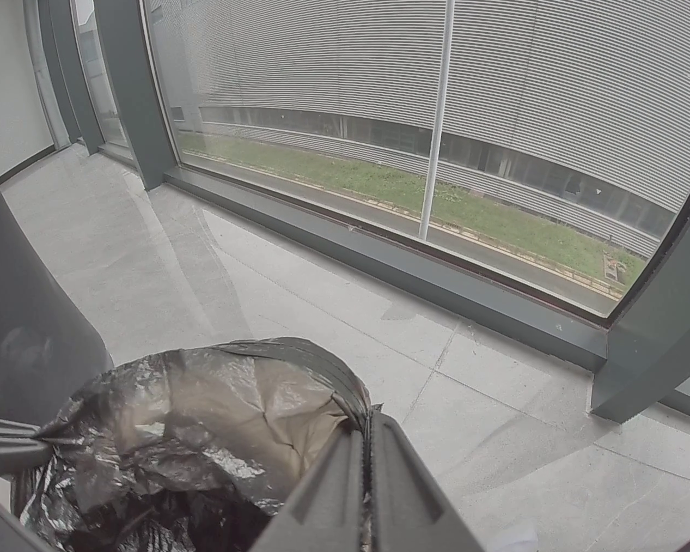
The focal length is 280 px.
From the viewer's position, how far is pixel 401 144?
1.509 feet

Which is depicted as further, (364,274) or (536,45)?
(364,274)

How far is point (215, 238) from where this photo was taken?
0.68 metres

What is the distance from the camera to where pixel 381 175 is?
52.0 centimetres

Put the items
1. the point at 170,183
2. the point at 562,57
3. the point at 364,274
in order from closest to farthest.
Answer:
the point at 562,57 → the point at 364,274 → the point at 170,183

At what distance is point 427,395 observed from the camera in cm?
37.8

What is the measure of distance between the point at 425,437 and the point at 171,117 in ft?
3.90

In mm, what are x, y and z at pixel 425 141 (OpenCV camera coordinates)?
(131, -223, 431)

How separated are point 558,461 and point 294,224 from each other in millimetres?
642

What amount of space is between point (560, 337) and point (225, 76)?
0.92 meters

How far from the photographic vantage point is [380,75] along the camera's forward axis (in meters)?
0.40

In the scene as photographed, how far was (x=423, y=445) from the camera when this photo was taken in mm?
332

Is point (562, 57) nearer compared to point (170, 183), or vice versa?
point (562, 57)

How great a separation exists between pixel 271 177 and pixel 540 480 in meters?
0.82

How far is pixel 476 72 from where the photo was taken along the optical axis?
0.32 meters

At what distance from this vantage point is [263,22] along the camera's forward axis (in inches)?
17.90

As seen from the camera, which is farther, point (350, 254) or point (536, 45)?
point (350, 254)

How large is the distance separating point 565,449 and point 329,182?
0.65 m

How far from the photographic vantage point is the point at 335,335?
460 mm

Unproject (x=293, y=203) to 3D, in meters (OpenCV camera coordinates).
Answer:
(-0.128, -0.177, 0.683)

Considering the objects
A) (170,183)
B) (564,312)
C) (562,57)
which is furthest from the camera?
(170,183)

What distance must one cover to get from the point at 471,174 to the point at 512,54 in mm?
192

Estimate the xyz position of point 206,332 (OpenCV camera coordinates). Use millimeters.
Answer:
(-248, 100, 475)
